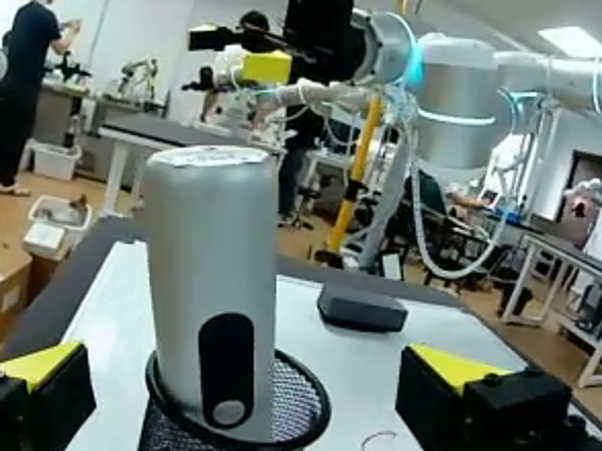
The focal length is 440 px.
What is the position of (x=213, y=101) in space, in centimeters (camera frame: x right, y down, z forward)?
(-56.0, -80.8, 269.9)

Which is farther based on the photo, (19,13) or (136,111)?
(136,111)

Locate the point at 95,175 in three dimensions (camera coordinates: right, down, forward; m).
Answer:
(-1.906, -0.456, 3.686)

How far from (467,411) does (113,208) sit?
173.3cm

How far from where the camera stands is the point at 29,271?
4.457ft

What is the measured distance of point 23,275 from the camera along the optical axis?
1.299 metres

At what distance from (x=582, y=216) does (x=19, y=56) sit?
440.2 centimetres

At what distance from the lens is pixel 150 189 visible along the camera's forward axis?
0.141 m

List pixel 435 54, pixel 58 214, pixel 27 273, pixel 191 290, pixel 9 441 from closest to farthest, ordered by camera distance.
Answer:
1. pixel 9 441
2. pixel 191 290
3. pixel 435 54
4. pixel 27 273
5. pixel 58 214

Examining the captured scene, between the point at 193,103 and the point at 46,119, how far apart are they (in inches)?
73.32

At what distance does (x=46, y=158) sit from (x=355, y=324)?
11.513 feet

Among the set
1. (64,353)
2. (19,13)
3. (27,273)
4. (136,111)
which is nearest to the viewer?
(64,353)

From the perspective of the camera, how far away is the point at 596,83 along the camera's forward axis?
610 mm

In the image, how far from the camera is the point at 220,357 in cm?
15.3

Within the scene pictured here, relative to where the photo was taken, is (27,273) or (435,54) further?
(27,273)

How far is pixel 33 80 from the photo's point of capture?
2.326m

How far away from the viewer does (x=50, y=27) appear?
2.191 metres

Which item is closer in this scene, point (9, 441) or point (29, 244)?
point (9, 441)

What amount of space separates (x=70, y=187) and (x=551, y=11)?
174.02 inches

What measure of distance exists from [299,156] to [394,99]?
3.434 metres

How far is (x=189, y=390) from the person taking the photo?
157 mm

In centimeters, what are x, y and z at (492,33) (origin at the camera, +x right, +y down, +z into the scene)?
(212.4, -200.4, 402.5)

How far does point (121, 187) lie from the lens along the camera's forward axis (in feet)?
11.677
